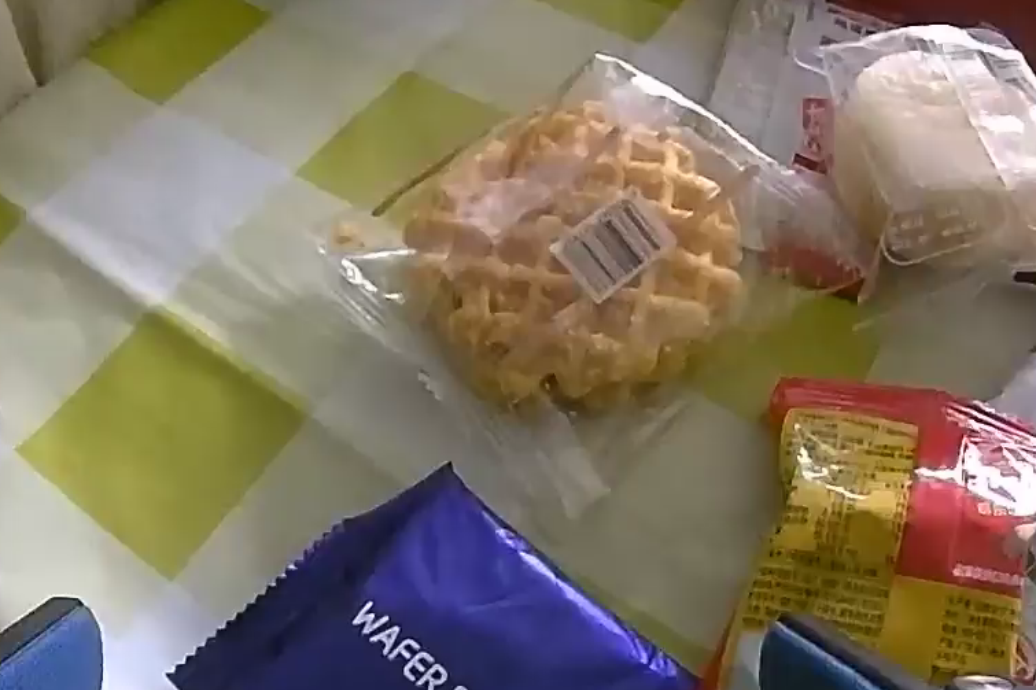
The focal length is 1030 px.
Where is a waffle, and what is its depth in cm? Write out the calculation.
Location: (505, 307)
Edges: (445, 348), (705, 174)
Span in the image = sqrt((705 - 445)**2 + (348 - 174)**2) = 313 px
Actual span ~ 7.9 cm
Depth = focal length * actual span / span in the image = 1030 * 7.9 / 313 = 26.0 cm
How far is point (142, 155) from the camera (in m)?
0.298
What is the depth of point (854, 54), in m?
0.250
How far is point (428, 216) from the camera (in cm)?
25.5
